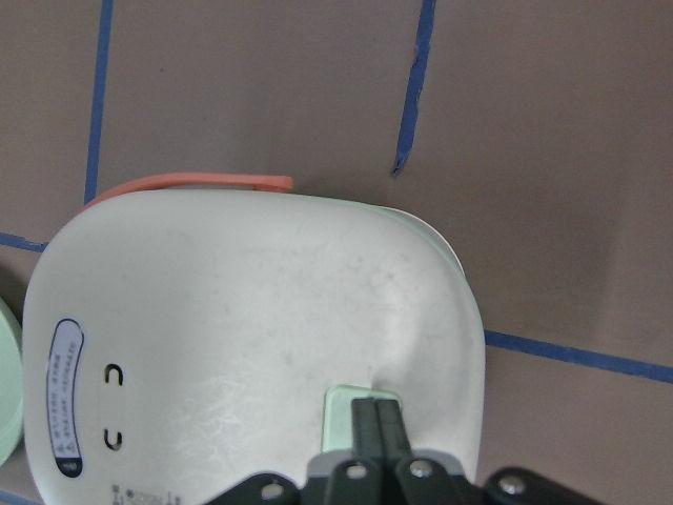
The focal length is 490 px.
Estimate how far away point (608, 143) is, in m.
0.306
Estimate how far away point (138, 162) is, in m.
0.383
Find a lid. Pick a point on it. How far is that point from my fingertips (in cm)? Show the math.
Where the fingertips would meet: pixel (374, 428), depth ~ 16.0 cm
Lid: pixel (11, 330), depth ~ 39.9 cm
Ahead = object depth - fingertip depth = 39.9 - 16.0 = 23.9 cm
Right of the fingertips ~ -28.0 cm
Down from the fingertips ~ 0.6 cm
Distance = sqrt(ahead**2 + right**2 + down**2) = sqrt(23.9**2 + (-28.0)**2 + 0.6**2) = 36.8 cm
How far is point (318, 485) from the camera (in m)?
0.118
